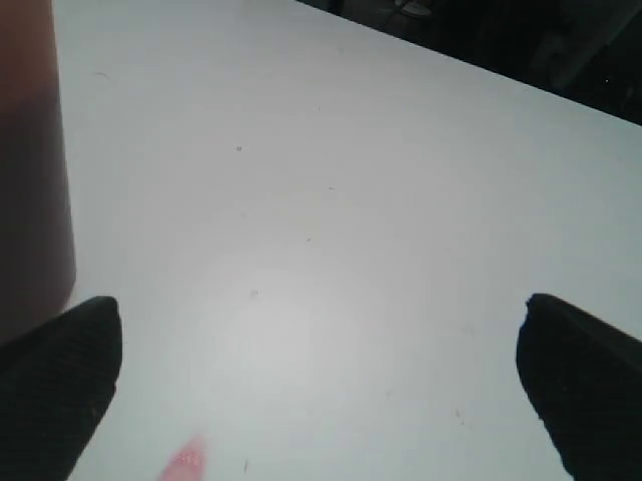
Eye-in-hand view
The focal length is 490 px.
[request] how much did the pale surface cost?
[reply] i can't tell its price from a photo.
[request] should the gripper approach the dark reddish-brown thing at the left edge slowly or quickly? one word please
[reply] slowly
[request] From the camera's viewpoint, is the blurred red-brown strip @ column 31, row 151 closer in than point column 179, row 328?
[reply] Yes
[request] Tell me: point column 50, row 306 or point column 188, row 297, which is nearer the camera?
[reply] Point column 50, row 306
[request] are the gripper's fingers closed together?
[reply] no, they're spread wide apart at opposite sides of the view.
